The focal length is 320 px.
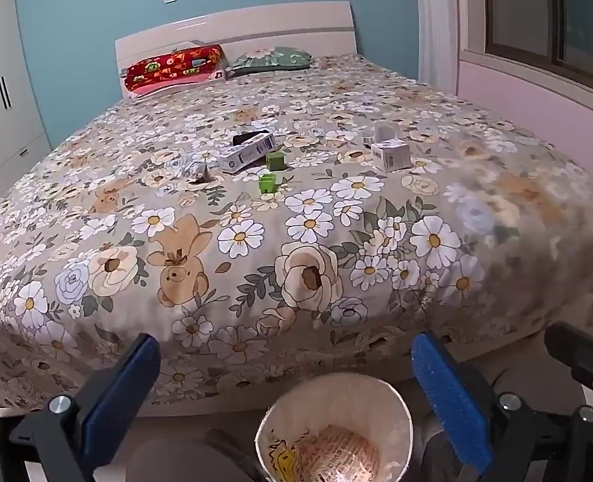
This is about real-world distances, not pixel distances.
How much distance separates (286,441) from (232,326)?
0.34m

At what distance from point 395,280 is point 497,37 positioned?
2172 millimetres

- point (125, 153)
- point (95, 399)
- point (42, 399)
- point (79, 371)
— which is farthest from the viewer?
point (125, 153)

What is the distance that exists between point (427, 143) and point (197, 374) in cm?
64.3

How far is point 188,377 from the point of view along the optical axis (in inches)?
17.41

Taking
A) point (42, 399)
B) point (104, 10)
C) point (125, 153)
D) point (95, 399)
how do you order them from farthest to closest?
point (104, 10)
point (125, 153)
point (42, 399)
point (95, 399)

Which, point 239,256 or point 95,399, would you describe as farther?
point 239,256

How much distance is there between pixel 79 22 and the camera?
1.61m

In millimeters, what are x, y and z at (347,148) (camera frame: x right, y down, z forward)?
(109, -197, 656)

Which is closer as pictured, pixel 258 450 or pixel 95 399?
pixel 95 399

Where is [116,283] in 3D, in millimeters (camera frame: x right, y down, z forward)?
(-243, 56, 381)

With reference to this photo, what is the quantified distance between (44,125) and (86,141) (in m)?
1.65

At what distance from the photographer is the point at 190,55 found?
1.61 meters

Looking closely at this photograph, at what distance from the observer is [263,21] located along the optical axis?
1.90 m

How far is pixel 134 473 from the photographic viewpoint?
0.832 feet

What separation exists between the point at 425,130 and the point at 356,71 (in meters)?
1.10

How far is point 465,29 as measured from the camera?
158.1 cm

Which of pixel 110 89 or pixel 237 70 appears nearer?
pixel 237 70

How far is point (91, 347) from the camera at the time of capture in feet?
1.21

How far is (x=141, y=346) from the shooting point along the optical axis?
0.332ft

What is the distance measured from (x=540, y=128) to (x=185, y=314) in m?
1.82

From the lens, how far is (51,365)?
397 mm

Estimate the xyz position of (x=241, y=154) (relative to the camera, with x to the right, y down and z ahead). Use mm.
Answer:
(-107, -170, 606)
